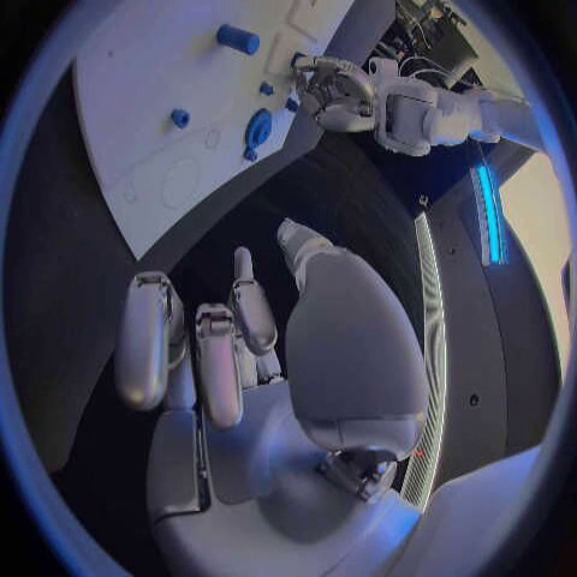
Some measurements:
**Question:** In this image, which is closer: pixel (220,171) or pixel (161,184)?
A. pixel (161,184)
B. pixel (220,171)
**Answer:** A

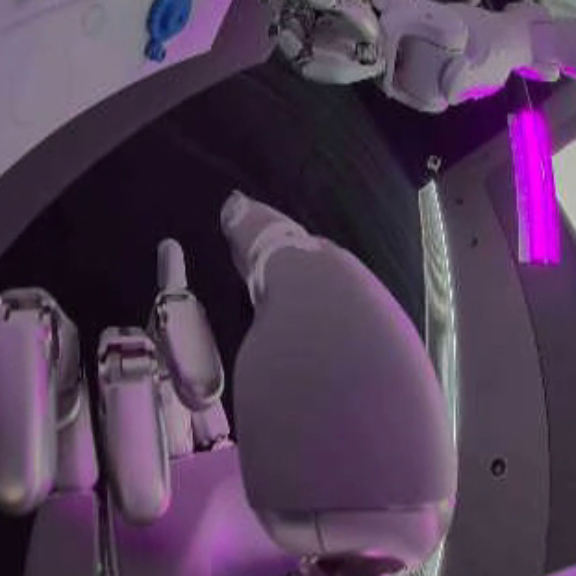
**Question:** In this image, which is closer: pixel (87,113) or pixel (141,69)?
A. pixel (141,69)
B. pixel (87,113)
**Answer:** B

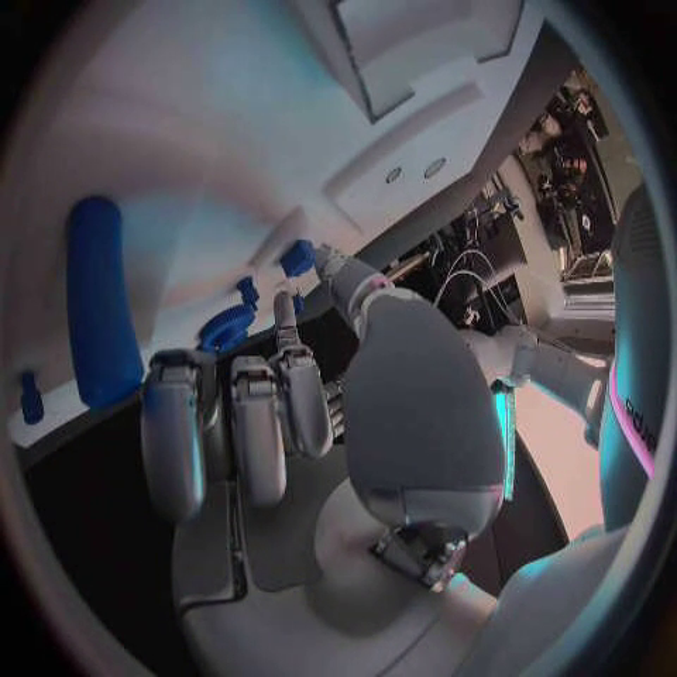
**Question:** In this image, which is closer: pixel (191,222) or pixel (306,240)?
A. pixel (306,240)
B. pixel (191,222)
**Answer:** B

